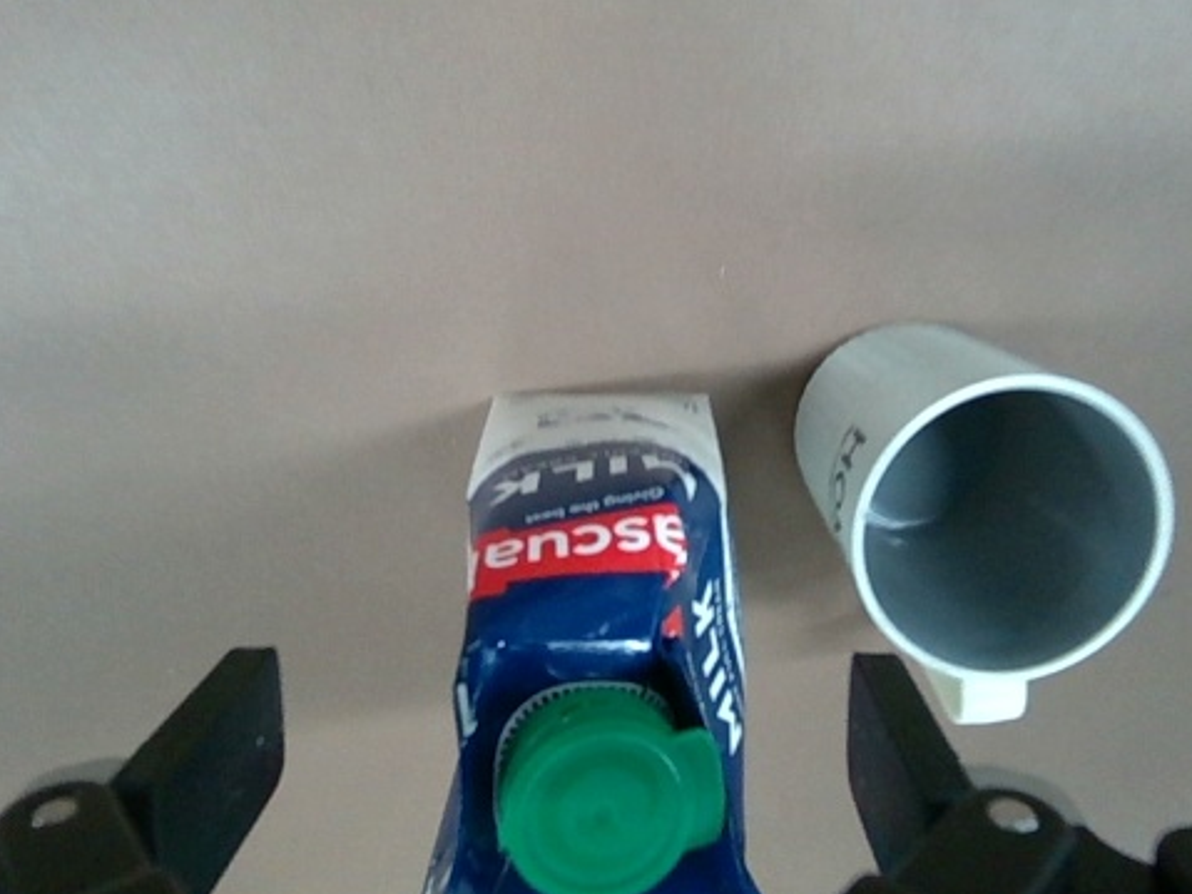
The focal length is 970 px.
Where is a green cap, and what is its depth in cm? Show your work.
Location: (608, 803)
Edges: (493, 795), (725, 795)
Span in pixels = 725 − 493 = 232 px
Actual span ≈ 3.6 cm
Distance = focal length × actual span ÷ span in pixels = 970 × 3.6 ÷ 232 = 15.1 cm
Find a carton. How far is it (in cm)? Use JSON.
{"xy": [598, 608], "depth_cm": 15.8}
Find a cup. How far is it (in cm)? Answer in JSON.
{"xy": [1011, 514], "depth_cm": 31.4}
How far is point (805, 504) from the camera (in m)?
0.344
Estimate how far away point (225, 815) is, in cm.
13.0
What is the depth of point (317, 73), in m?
0.314
